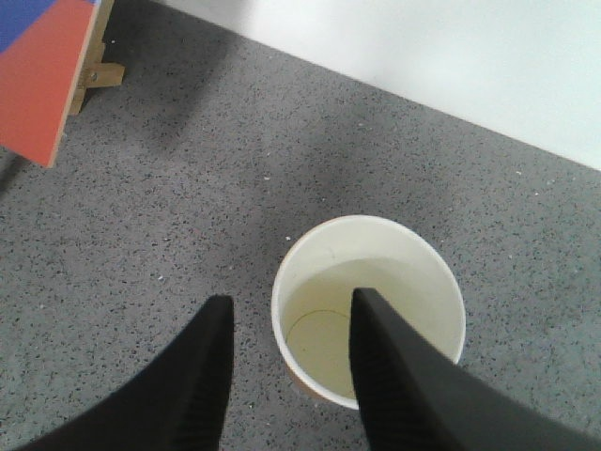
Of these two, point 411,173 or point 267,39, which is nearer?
point 411,173

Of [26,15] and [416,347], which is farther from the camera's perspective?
[26,15]

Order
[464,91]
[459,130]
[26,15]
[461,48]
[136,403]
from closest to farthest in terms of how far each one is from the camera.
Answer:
[136,403], [26,15], [461,48], [464,91], [459,130]

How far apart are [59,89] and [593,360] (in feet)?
1.33

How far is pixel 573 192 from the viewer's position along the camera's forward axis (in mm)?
420

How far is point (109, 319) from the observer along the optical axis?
0.33 metres

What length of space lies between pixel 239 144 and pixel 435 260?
0.777ft

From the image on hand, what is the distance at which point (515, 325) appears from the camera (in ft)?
1.18

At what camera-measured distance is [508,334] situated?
0.36 m

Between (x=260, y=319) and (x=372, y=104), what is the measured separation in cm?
23.5

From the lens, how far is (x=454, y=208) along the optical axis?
1.327 ft

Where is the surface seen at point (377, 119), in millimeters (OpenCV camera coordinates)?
(85, -82, 443)

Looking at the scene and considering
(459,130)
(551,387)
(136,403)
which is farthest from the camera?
(459,130)

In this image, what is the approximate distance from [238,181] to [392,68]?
0.560 ft

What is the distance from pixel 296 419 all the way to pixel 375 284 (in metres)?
0.12

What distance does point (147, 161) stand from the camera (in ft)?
1.30

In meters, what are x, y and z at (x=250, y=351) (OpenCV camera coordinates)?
(-0.027, 0.104, 0.332)

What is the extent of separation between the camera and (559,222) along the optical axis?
406mm

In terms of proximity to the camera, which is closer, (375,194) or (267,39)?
(375,194)

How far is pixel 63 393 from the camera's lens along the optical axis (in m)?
0.30

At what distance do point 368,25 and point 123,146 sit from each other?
0.23 m

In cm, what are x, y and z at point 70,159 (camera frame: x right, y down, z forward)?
(-18.0, -3.9, 38.7)

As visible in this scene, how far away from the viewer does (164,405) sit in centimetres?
7.0
